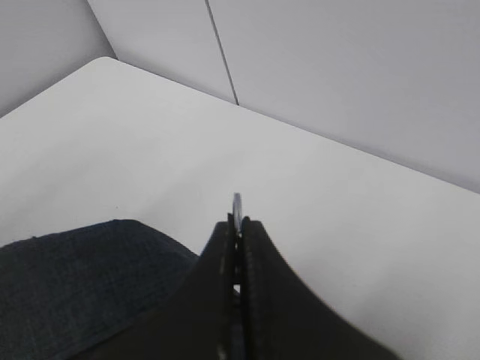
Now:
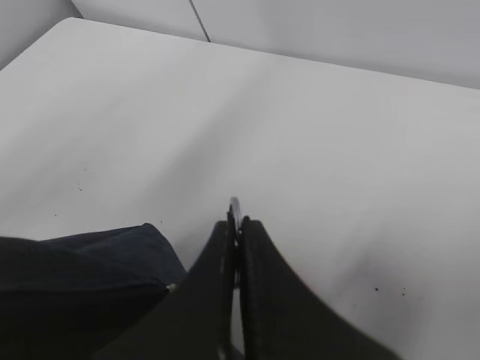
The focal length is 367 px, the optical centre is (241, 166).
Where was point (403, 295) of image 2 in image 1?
out of view
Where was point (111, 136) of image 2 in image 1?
[139, 177]
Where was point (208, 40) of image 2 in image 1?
[237, 103]
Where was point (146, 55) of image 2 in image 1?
[176, 106]
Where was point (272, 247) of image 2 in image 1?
on the gripper
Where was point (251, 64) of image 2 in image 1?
[272, 131]
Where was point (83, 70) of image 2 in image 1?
[115, 109]
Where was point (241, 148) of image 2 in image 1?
[259, 208]
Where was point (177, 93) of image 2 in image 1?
[203, 147]
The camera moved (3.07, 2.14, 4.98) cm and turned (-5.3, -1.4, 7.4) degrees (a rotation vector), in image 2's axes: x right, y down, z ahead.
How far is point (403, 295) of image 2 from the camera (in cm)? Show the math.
Match in image 1: out of view, so can't triangulate
Depth by eye ≈ 21.9 cm
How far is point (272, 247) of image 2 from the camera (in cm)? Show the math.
Match in image 1: it moves with the camera, so can't triangulate
Depth by eye ≈ 9.7 cm
